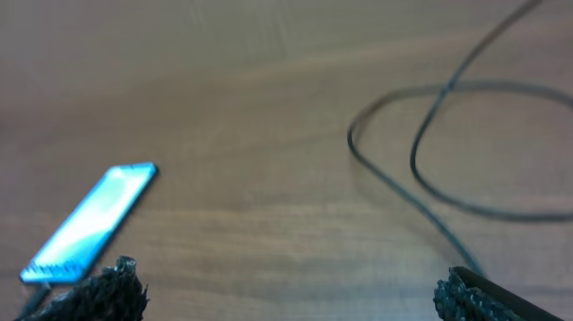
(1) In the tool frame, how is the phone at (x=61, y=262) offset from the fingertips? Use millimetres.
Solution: Shift 227 millimetres left, 132 millimetres down and 153 millimetres forward.
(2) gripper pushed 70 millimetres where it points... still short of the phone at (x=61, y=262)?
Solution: Yes
